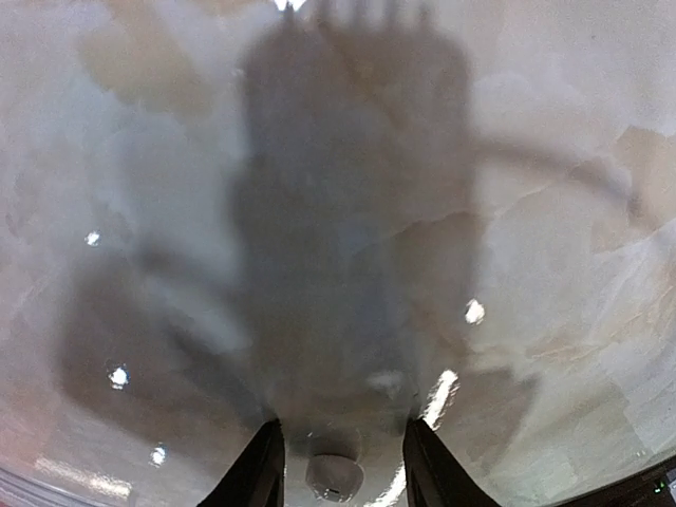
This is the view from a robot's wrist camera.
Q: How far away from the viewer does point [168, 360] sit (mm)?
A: 78mm.
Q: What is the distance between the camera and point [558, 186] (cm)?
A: 6.0cm.
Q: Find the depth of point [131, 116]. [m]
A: 0.051m.
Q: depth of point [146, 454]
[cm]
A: 10.2cm.
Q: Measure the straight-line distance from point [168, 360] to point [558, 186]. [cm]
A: 9.4cm.
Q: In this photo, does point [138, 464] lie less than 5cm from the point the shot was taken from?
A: No.
